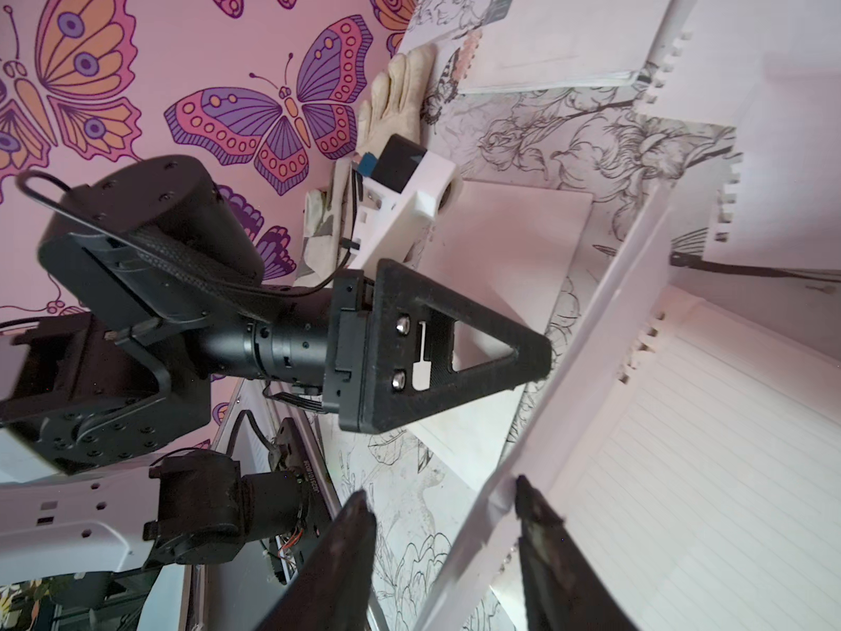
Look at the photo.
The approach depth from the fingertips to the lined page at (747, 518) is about 4.4 cm.
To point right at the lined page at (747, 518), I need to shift 13.8 cm to the right and 6.4 cm down.
